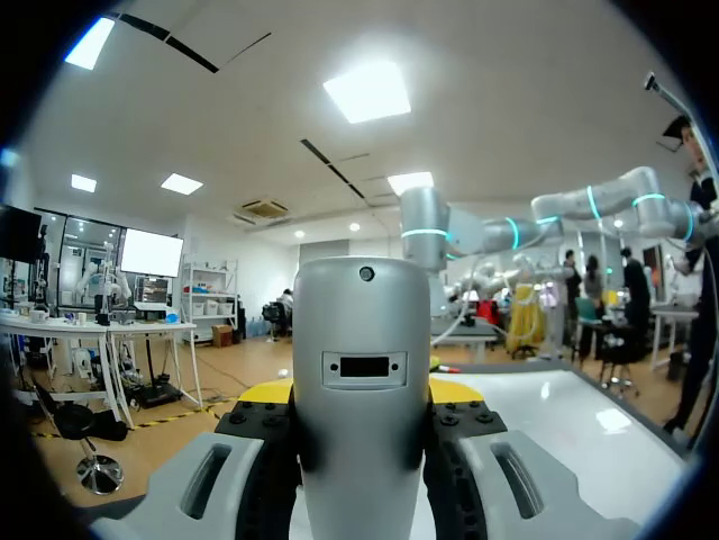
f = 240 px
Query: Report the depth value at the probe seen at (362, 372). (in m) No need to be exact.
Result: 0.07 m
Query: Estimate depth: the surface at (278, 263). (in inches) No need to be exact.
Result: 222 in
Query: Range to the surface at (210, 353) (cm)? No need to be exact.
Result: 309 cm
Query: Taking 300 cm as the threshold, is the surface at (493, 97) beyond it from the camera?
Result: No
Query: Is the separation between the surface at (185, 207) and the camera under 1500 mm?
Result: No
